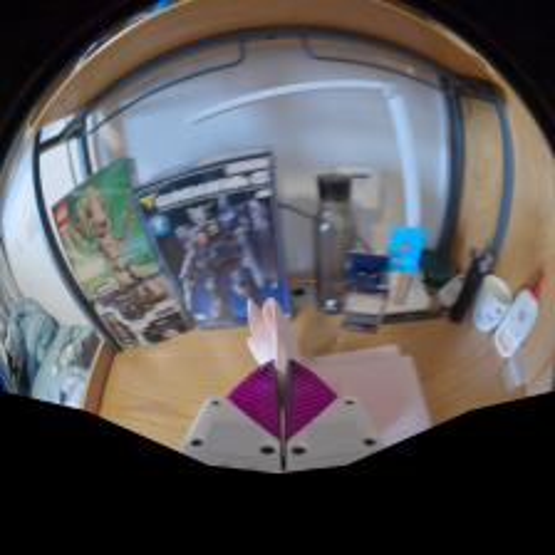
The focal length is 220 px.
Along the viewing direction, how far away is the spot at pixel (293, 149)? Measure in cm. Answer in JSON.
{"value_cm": 37.6}

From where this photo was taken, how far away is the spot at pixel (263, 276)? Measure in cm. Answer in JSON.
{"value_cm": 33.9}

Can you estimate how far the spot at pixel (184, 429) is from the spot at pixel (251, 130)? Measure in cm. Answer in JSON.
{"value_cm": 54.6}

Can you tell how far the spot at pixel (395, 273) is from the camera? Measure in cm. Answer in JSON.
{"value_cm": 33.7}

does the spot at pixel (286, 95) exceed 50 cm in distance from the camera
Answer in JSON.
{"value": false}

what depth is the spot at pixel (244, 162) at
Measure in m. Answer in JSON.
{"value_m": 0.224}

